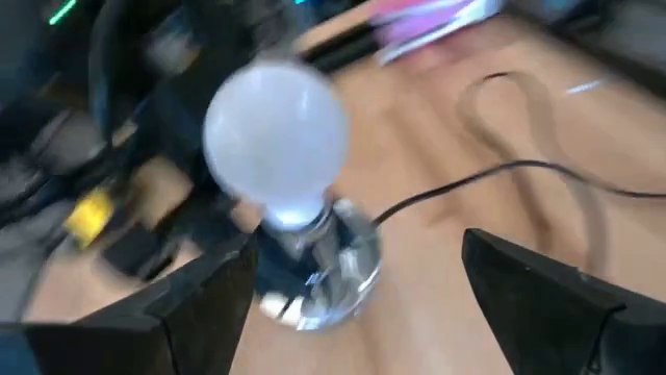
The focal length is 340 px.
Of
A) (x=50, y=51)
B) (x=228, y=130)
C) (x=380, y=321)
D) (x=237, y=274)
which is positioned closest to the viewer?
(x=237, y=274)

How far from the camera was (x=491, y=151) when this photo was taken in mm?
322

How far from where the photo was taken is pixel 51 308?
41.9 centimetres

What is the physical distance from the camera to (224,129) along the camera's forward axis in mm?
127

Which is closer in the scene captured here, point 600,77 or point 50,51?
point 50,51

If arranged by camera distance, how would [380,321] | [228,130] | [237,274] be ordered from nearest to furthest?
1. [237,274]
2. [228,130]
3. [380,321]

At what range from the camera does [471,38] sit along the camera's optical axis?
0.44 m

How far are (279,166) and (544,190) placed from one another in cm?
24.4

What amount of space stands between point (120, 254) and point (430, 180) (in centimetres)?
25.8

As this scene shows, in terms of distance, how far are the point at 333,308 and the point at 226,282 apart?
148mm

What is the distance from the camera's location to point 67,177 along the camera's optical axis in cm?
55.9

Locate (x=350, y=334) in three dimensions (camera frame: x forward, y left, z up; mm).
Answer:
(265, -13, -113)

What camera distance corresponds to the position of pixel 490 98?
1.193ft

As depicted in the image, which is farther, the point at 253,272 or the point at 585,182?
the point at 585,182

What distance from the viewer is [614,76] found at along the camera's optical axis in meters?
0.32

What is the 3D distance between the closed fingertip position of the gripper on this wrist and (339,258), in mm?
117

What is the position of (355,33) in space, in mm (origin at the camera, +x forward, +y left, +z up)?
(529, -35, 240)

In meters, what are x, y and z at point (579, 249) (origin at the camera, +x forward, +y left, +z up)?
(0.241, -0.176, -0.043)

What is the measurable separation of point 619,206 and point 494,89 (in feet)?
0.58

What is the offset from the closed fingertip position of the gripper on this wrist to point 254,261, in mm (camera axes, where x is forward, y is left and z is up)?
(-7, 34, -3)

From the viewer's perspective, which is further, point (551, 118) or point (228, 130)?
point (551, 118)

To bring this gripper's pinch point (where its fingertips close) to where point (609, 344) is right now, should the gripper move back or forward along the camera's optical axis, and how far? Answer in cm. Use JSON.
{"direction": "back", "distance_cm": 5.0}

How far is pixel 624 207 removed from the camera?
0.25 m

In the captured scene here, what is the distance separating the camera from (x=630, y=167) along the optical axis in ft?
0.86

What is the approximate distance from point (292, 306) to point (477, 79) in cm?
32.6

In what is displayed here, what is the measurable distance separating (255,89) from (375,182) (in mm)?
239

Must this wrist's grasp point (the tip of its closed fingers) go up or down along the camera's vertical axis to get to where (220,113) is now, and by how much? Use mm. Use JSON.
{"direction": "up", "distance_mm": 47}
